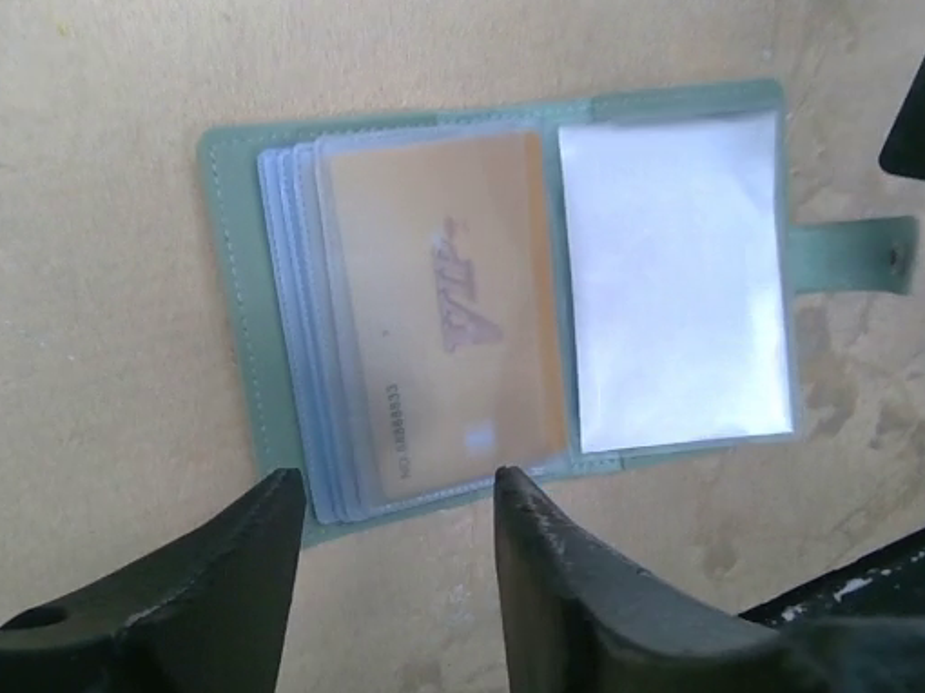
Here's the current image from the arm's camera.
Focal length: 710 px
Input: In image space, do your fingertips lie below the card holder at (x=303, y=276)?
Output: Yes.
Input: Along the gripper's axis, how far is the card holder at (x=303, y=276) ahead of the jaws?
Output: The card holder at (x=303, y=276) is 0.05 m ahead.
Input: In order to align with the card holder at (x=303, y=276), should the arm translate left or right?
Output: I'd say left.
